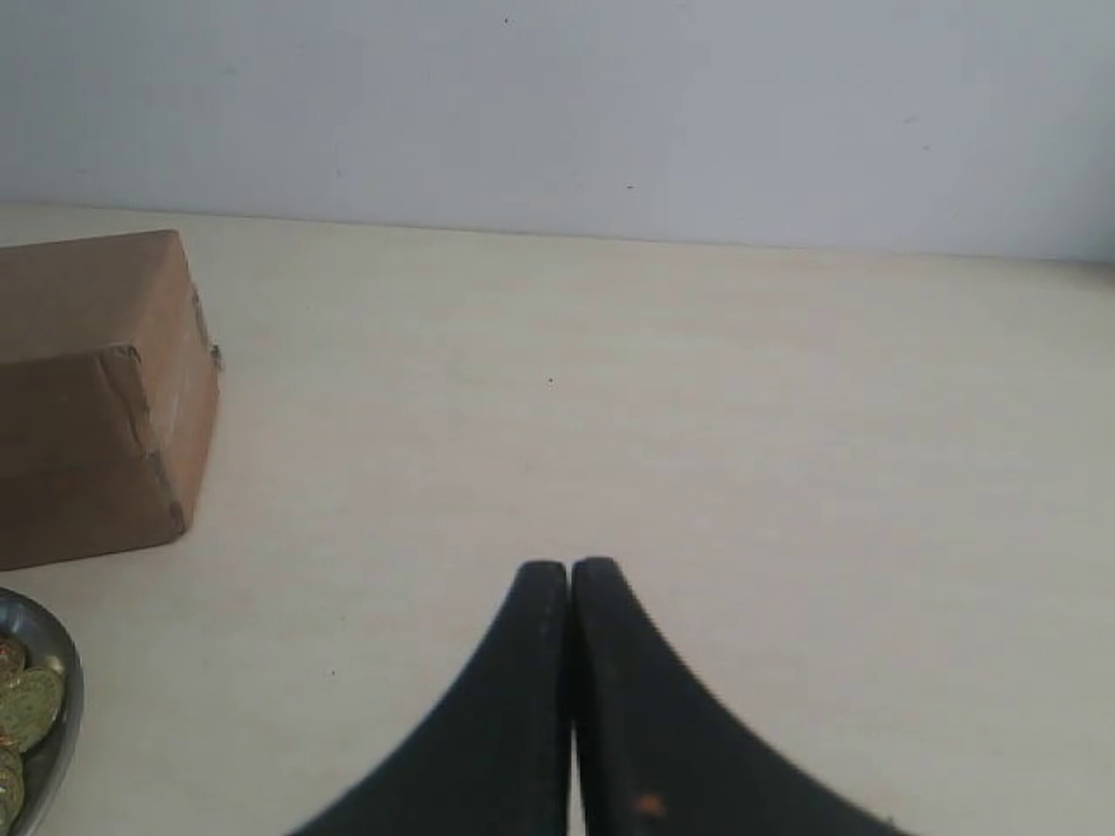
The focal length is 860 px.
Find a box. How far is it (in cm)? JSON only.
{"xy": [87, 392], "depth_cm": 35.4}
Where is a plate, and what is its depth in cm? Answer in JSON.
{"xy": [68, 671], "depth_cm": 32.5}
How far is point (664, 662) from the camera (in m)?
0.088
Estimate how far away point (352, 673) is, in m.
0.336
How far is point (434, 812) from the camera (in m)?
0.064
